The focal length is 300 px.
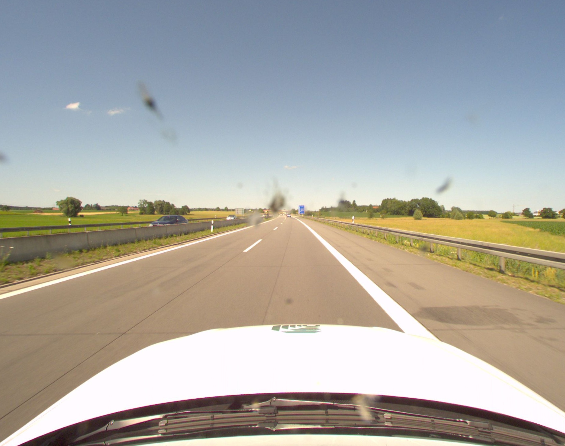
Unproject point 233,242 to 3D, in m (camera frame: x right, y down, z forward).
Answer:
(-2.70, 1.06, 16.68)

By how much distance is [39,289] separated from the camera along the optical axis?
6.65m

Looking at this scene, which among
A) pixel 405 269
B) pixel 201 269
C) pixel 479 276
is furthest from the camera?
pixel 201 269

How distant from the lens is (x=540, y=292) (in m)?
5.40

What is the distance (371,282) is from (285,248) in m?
7.09

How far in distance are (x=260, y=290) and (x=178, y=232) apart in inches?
639

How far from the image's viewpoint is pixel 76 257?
1029 centimetres

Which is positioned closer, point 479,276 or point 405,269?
point 479,276

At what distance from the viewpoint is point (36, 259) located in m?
9.25

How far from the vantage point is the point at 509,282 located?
627 cm

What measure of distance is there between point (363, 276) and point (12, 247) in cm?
995

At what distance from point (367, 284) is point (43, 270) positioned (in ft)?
28.3

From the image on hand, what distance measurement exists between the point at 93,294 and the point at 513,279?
28.9 feet

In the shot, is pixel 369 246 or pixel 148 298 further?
pixel 369 246

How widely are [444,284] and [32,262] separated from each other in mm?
11149

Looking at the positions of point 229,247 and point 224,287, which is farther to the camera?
point 229,247

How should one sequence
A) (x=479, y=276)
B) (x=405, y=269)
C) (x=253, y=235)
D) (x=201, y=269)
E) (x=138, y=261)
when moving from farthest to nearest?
(x=253, y=235)
(x=138, y=261)
(x=201, y=269)
(x=405, y=269)
(x=479, y=276)

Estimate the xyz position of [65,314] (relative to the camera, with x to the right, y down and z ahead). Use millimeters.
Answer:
(-3407, 1417, 4852)

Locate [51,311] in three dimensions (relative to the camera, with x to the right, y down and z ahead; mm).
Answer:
(-3783, 1435, 5069)

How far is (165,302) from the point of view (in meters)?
5.35

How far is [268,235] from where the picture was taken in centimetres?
2209

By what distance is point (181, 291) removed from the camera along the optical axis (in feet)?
20.0

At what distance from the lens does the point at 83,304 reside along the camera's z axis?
17.7ft
